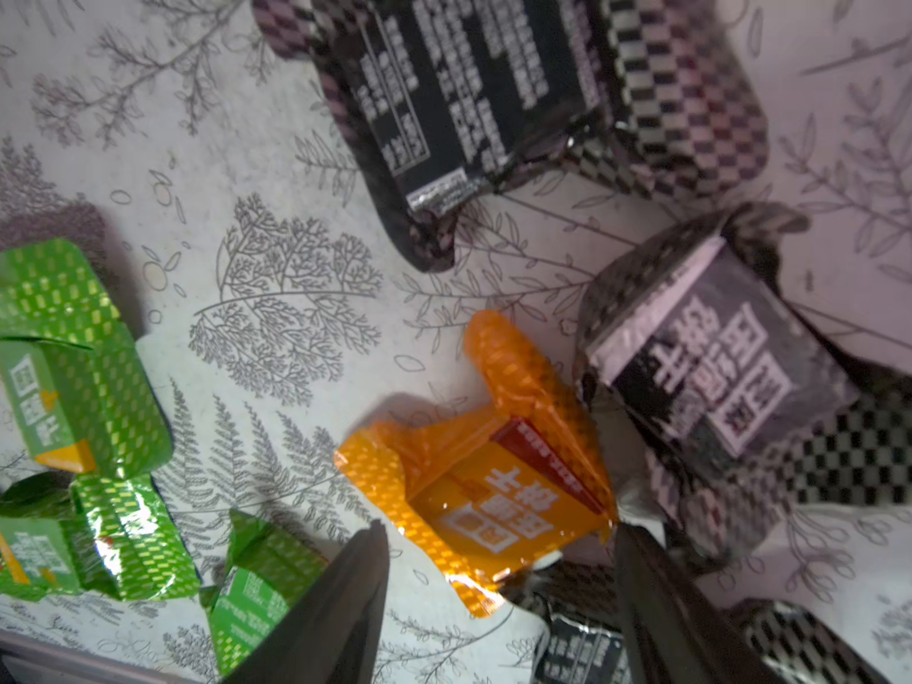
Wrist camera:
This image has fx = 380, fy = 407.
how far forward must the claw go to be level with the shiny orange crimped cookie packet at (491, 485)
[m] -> 0.008 meters
